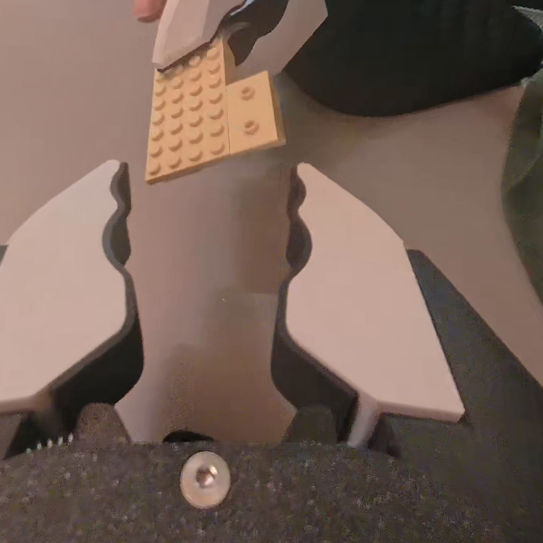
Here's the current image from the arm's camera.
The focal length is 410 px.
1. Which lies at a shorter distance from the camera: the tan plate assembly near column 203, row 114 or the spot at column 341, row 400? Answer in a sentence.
The spot at column 341, row 400 is the nearer one.
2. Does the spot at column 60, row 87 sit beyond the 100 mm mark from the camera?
yes
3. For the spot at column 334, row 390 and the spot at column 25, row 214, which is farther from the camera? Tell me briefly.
The spot at column 25, row 214, by depth.
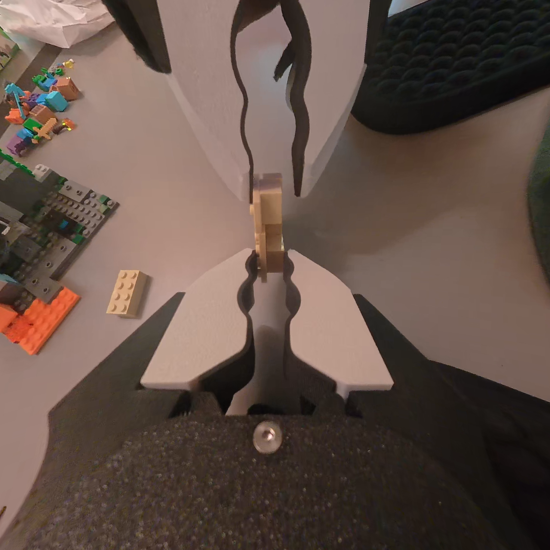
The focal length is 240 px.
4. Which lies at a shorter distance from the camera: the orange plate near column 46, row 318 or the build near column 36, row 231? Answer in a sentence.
The orange plate is the nearer one.
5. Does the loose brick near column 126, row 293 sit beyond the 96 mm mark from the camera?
yes
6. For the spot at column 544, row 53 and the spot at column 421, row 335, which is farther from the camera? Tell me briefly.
The spot at column 544, row 53, by depth.
